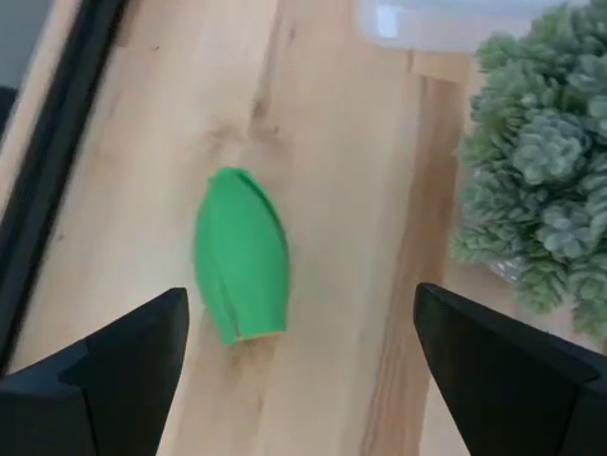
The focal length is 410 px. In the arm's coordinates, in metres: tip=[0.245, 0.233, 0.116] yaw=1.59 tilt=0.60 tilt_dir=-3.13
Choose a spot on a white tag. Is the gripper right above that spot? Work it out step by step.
White tag: pixel (386, 20)
Going straight down, the gripper lands at: (283, 319)
Offset right in the picture ~ 0.073 m
Offset up in the picture ~ 0.197 m
Picture right, in the arm's axes = (cos(yaw), sin(yaw)) = (cos(1.59), sin(1.59)) = (-0.019, 1.000)
Picture up, in the arm's axes = (-sin(yaw), cos(yaw)) = (-1.000, -0.019)
Move = offset right * picture right + offset up * picture up = 0.073 * (-0.019, 1.000) + 0.197 * (-1.000, -0.019) = (-0.198, 0.069) m
Goal = tip + move = (0.245, 0.233) + (-0.198, 0.069) = (0.047, 0.302) m
Distance to move = sqrt((-0.198)**2 + 0.069**2) = 0.210 m
Lined up (within 0.02 m)? 0.210 >= 0.02, so no
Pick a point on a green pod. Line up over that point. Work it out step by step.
Green pod: pixel (239, 242)
Going straight down, the gripper lands at: (283, 319)
Offset right in the picture ~ -0.021 m
Offset up in the picture ~ 0.036 m
Picture right, in the arm's axes = (cos(yaw), sin(yaw)) = (cos(1.59), sin(1.59)) = (-0.019, 1.000)
Picture up, in the arm's axes = (-sin(yaw), cos(yaw)) = (-1.000, -0.019)
Move = offset right * picture right + offset up * picture up = -0.021 * (-0.019, 1.000) + 0.036 * (-1.000, -0.019) = (-0.036, -0.022) m
Goal = tip + move = (0.245, 0.233) + (-0.036, -0.022) = (0.209, 0.211) m
Distance to move = sqrt((-0.036)**2 + (-0.022)**2) = 0.042 m
Lined up already (within 0.02 m)? 0.042 >= 0.02, so no
